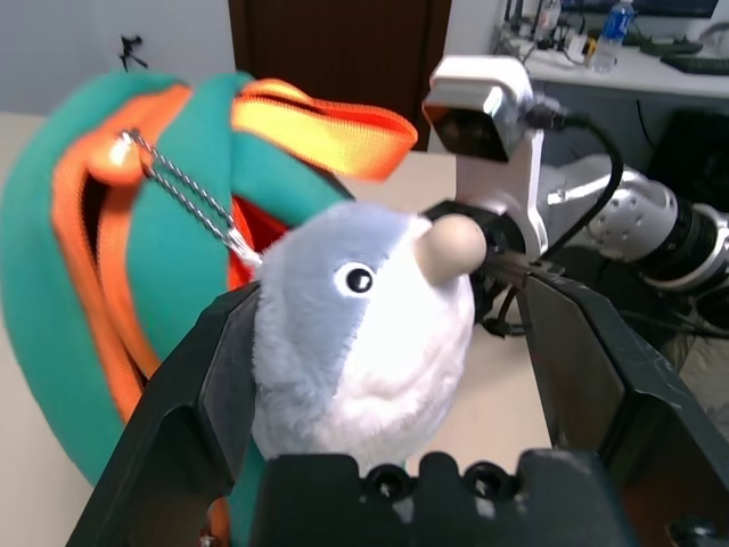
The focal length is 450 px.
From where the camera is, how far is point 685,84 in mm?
1303

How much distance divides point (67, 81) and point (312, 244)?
2.50m

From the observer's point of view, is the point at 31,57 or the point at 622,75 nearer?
the point at 622,75

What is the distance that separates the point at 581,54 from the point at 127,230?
161.5cm

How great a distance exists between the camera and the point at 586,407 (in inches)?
3.49

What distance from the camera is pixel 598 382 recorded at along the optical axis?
8.4 centimetres

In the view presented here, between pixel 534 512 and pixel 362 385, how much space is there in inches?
2.03

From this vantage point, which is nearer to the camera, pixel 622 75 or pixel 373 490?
pixel 373 490

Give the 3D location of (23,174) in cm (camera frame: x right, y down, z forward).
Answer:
(-10.2, -3.0, 13.3)

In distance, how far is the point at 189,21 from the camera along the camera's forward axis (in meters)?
2.11

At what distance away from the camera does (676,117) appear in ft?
6.68

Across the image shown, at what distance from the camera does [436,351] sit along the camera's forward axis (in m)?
0.11

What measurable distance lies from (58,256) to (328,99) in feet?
7.45

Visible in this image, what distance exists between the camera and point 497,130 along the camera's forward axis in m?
0.20

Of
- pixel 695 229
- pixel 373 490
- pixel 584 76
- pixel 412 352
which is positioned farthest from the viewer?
pixel 584 76

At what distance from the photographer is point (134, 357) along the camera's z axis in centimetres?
13.5

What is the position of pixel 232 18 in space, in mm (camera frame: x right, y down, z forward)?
(-610, -1175, 2044)
